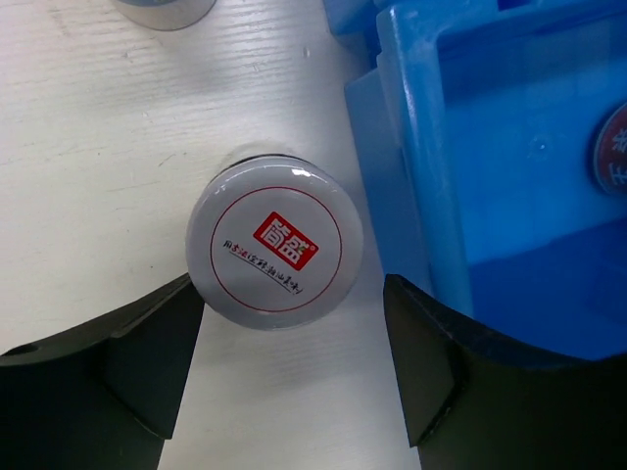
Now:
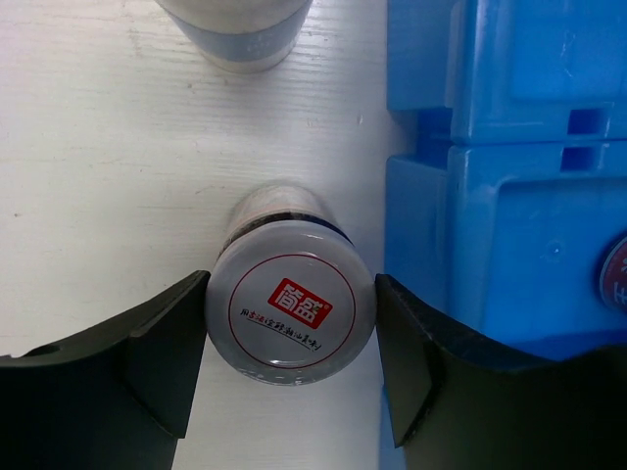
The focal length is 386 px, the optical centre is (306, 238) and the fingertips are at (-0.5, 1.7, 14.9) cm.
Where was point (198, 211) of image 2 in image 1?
[167, 184]
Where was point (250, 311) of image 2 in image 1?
[233, 244]
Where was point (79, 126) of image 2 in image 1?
[26, 121]
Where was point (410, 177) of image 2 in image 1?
[364, 90]
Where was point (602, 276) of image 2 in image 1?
[596, 160]
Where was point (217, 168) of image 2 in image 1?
[175, 135]
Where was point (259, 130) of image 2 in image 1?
[207, 86]
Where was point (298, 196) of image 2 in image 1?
[265, 147]
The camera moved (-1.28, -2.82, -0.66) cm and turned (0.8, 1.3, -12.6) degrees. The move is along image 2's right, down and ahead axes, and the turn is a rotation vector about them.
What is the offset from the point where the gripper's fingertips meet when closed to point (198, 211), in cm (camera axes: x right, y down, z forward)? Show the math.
Match in image 1: (167, 184)
Lens distortion: small
With the camera's turn undone = (167, 184) rotated by (-0.8, -1.3, 12.6) degrees = (172, 159)
Disparity in y = 159 - 211 = -52 px
Pixels from centre = 159 - 238 = -79 px
Depth = (focal length * move down - pixels from centre * move ahead) / disparity = (386 * (-2.82) - (-79) * (-0.66)) / (-52) = (-1088.52 - 52.14) / (-52) = -1140.66 / (-52) = 21.9 cm
Right of the camera = (x - centre x) * depth / focal length = (198 - 306) * 21.9 / 386 = -6.1 cm
Down from the camera = (y - centre y) * depth / focal length = (211 - 238) * 21.9 / 386 = -1.5 cm
From the fingertips = (right, down, depth) - fingertips = (-6.1, -1.5, 21.9) - (-0.5, 1.7, 14.9) = (-5.6, -3.2, 7.0) cm
Would the fingertips close on that exact spot? no
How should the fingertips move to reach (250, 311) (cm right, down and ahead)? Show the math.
Match in image 1: (233, 244)
Lens distortion: small
With the camera's turn undone = (233, 244) rotated by (-0.8, -1.3, 12.6) degrees = (224, 232)
Disparity in y = 232 - 311 = -79 px
Pixels from centre = 232 - 238 = -6 px
Depth = (focal length * move down - pixels from centre * move ahead) / disparity = (386 * (-2.82) - (-6) * (-0.66)) / (-79) = (-1088.52 - 3.96) / (-79) = -1092.48 / (-79) = 13.8 cm
Right of the camera = (x - centre x) * depth / focal length = (250 - 306) * 13.8 / 386 = -2.0 cm
Down from the camera = (y - centre y) * depth / focal length = (311 - 238) * 13.8 / 386 = 2.6 cm
From the fingertips = (right, down, depth) - fingertips = (-2.0, 2.6, 13.8) - (-0.5, 1.7, 14.9) = (-1.5, 0.9, -1.1) cm
Would the fingertips close on that exact spot? yes
